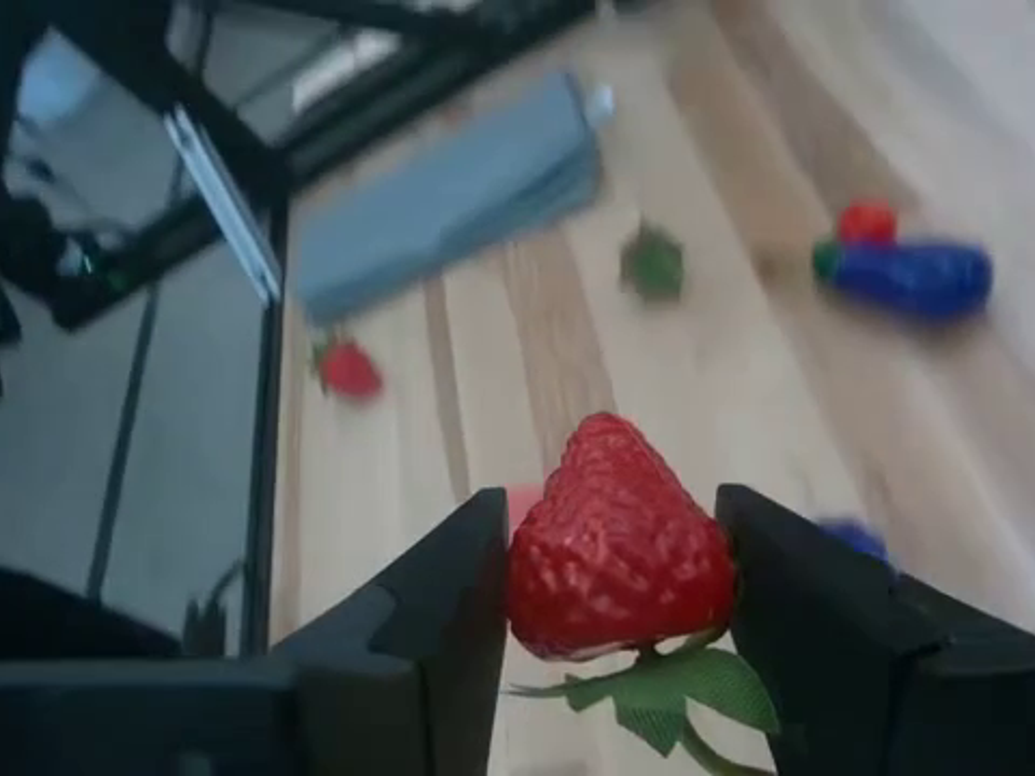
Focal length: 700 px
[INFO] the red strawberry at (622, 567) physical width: 0.028 m.
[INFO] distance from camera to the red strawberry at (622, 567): 0.090 m.
